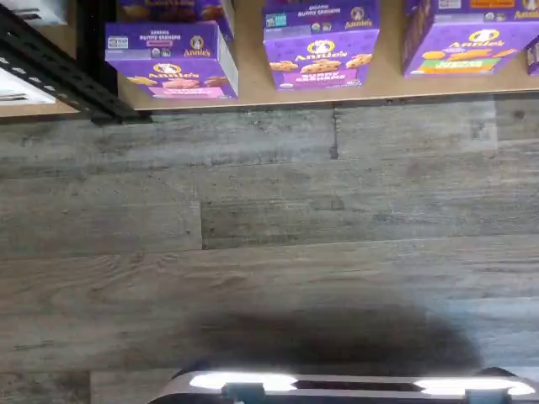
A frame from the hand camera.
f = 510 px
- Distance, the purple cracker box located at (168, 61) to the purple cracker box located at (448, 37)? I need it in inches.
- 13.8 inches
